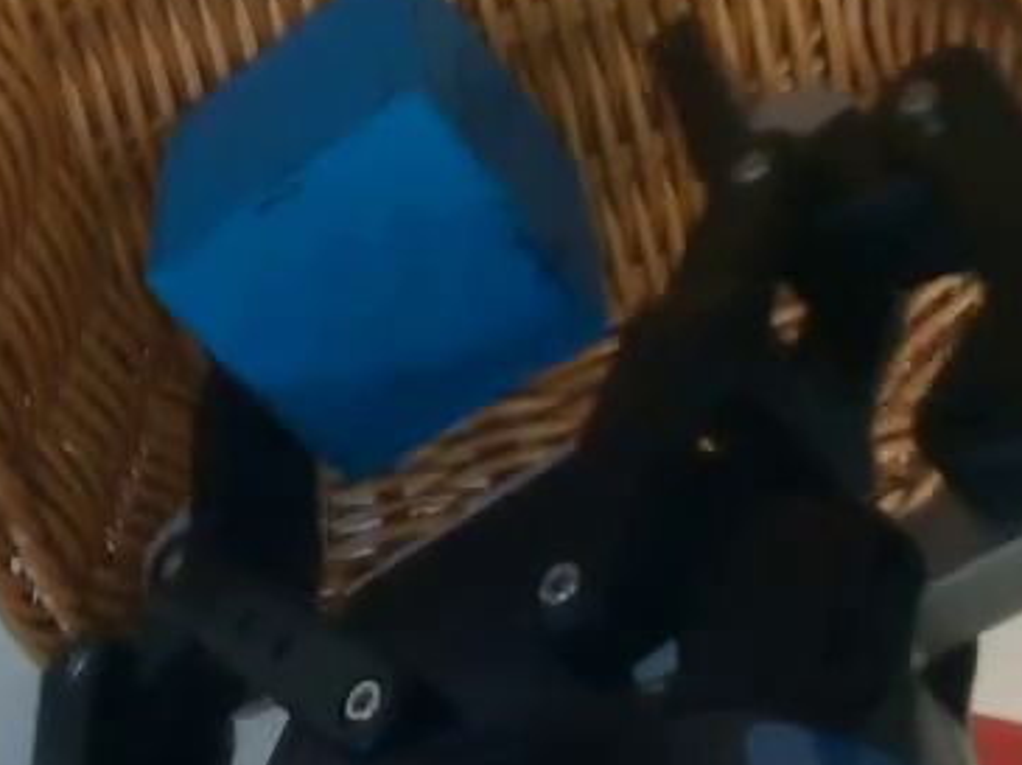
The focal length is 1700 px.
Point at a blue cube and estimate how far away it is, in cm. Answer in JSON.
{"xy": [376, 242], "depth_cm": 23.9}
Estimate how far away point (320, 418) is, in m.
0.258
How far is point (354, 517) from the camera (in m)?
0.306
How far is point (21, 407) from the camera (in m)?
0.279
